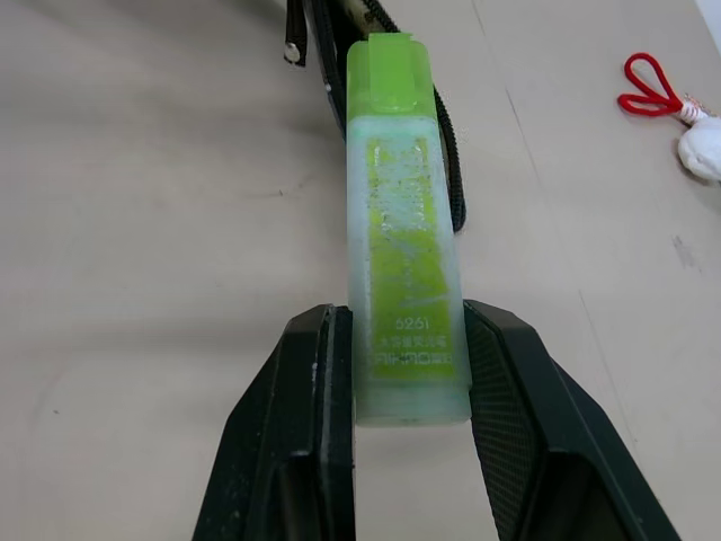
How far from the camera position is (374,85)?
120mm

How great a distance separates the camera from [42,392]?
0.549ft

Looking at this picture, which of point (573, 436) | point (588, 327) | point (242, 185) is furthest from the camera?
point (588, 327)

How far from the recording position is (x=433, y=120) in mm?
116

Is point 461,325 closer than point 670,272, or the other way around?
point 461,325

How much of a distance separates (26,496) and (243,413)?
5.81 inches

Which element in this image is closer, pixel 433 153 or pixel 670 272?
pixel 433 153

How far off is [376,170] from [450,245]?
2.5cm

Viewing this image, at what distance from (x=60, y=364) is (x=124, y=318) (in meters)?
0.028

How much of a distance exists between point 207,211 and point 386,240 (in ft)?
0.468

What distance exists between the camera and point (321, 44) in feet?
0.537

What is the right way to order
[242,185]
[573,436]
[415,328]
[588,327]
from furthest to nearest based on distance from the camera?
[588,327]
[242,185]
[415,328]
[573,436]

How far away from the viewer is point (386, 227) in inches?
3.95

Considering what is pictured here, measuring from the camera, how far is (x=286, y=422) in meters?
0.061

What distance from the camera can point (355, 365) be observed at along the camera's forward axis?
87 mm

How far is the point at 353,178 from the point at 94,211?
143mm

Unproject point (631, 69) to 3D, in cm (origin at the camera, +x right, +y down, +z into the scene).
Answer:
(27.5, -20.1, 44.0)

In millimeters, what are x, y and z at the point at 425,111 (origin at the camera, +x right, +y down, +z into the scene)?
(18, -42, 116)

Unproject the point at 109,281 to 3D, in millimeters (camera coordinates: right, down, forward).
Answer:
(-105, 5, 188)

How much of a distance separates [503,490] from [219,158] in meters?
0.204

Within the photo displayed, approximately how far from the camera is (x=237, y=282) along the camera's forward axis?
8.30 inches

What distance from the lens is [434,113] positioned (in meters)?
0.118

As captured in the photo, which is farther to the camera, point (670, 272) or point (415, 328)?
point (670, 272)
